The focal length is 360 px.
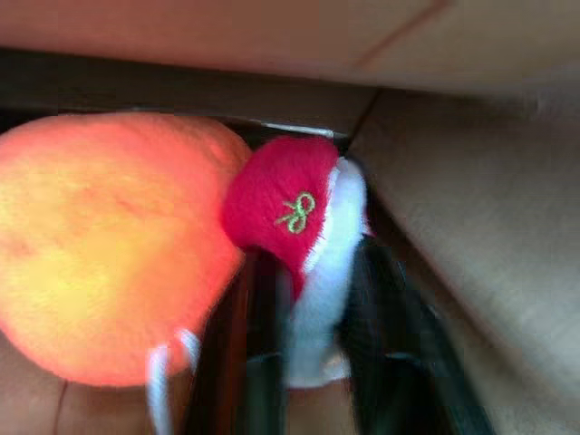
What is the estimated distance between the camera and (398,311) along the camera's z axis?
0.226 ft

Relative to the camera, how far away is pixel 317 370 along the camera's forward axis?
0.083 m

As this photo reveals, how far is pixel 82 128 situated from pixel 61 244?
0.109 ft

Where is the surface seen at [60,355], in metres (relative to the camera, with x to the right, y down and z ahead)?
(-0.057, 0.035, 0.090)

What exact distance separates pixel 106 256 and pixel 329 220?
0.059 meters

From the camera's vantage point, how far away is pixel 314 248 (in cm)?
7.9

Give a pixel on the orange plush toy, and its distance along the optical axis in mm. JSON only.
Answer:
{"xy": [109, 245], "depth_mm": 94}

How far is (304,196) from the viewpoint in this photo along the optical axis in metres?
0.083

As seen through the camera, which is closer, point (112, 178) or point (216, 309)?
point (216, 309)

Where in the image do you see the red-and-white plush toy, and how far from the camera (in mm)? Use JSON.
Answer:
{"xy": [300, 236], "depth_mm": 80}

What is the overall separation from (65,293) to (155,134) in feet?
0.159

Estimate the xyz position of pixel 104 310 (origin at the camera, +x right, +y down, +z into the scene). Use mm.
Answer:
(-46, 24, 90)

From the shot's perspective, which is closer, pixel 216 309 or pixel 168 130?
pixel 216 309

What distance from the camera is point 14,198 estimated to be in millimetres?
90

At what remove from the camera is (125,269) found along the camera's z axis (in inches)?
3.52

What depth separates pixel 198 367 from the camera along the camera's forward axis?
66mm

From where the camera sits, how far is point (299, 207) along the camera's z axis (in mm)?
82

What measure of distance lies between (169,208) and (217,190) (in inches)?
0.55
